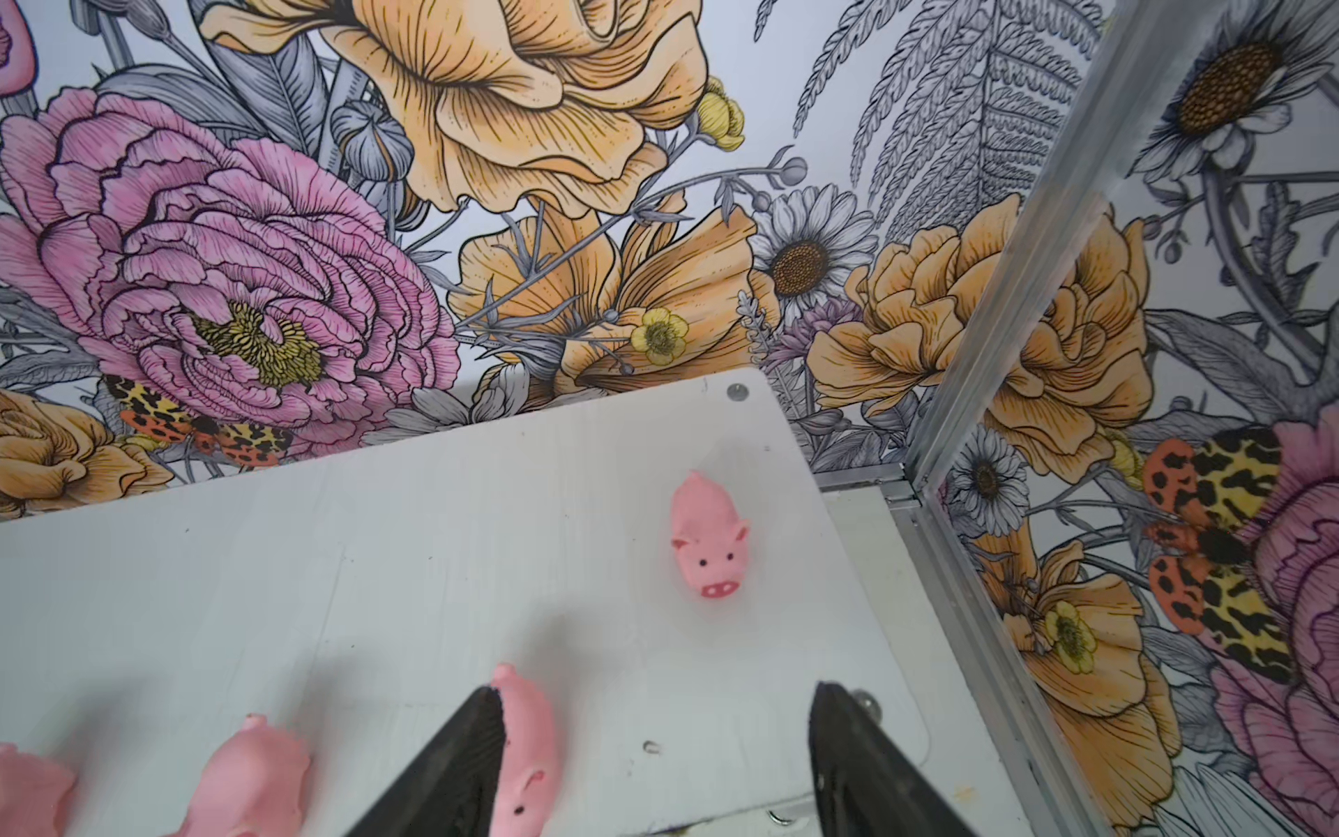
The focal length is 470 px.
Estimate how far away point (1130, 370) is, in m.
0.372
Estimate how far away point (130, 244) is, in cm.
37.3
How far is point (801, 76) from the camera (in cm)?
33.3
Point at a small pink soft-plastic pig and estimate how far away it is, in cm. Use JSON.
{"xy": [708, 542], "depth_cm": 19.0}
